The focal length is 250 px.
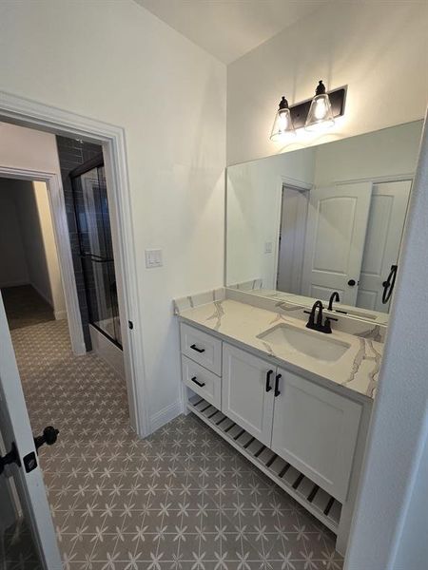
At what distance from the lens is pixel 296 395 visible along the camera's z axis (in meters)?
1.21

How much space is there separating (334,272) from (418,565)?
4.21ft

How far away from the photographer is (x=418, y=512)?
0.63 meters

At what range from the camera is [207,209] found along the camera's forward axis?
189 cm

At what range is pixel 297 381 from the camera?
1.19m

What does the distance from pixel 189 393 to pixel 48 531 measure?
4.42 ft

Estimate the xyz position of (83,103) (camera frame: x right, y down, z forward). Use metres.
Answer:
(-0.64, -0.89, 1.22)

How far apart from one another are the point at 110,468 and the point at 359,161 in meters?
2.36

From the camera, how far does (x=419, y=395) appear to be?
1.74 feet

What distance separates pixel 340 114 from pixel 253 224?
88cm

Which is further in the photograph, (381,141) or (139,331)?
(139,331)

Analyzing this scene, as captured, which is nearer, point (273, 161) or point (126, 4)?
point (126, 4)

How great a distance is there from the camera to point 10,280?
6.18 metres

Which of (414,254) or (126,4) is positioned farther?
(126,4)

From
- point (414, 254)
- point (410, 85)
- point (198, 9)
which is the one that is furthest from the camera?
point (198, 9)

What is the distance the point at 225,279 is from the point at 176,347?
27.1 inches

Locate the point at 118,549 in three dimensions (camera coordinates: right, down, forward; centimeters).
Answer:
(-45, 125, 119)

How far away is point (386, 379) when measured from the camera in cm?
56

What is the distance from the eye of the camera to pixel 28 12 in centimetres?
102

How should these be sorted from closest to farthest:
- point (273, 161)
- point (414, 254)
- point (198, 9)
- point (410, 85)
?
point (414, 254), point (410, 85), point (198, 9), point (273, 161)

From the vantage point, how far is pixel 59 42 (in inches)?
43.8

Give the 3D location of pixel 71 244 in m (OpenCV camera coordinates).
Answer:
(-1.54, -0.44, 2.71)

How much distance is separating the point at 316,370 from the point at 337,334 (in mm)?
470
